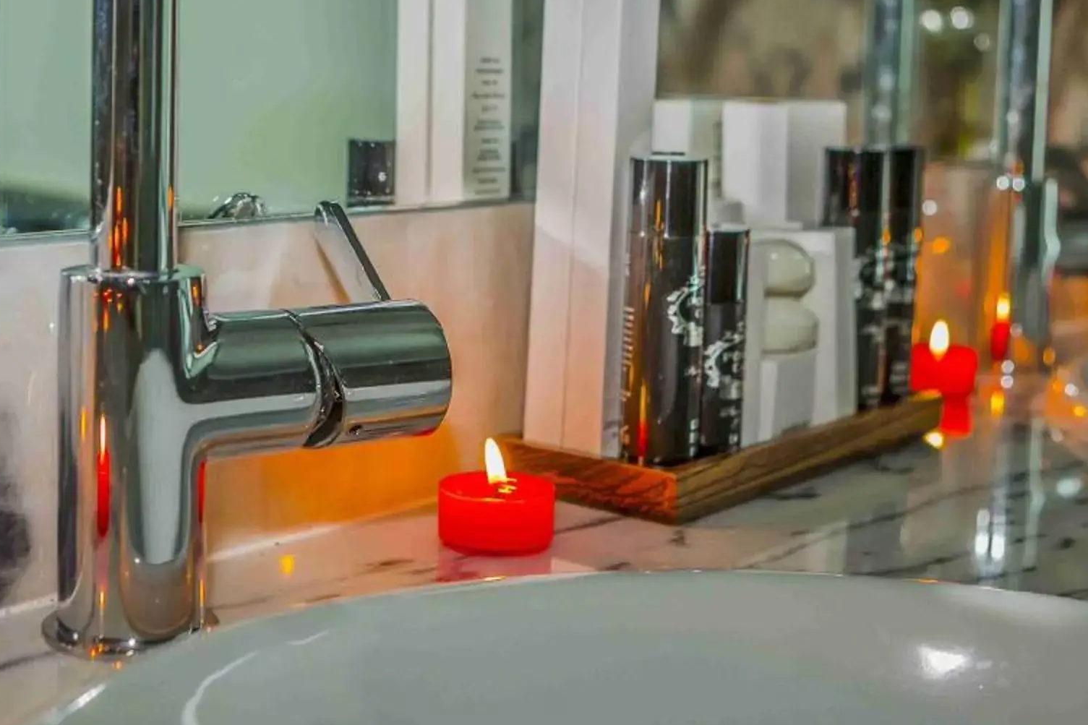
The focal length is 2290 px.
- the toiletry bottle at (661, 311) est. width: 0.9in.
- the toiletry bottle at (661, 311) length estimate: 3.6in.
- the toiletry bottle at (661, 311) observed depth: 26.5in.
